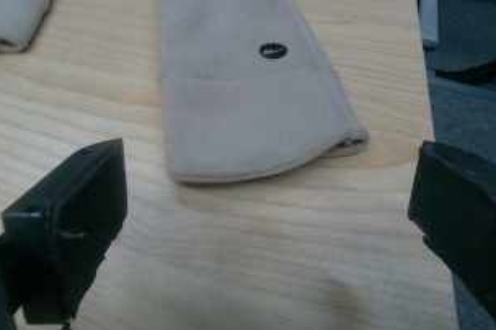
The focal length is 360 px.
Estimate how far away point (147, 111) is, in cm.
16.8
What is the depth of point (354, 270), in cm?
12.0
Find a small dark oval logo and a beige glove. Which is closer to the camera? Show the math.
Small dark oval logo: at (273, 49), depth ≈ 18.6 cm
Beige glove: at (258, 115), depth ≈ 15.6 cm
Depths: 15.6 < 18.6
Closer: beige glove
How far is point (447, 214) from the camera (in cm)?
7.8
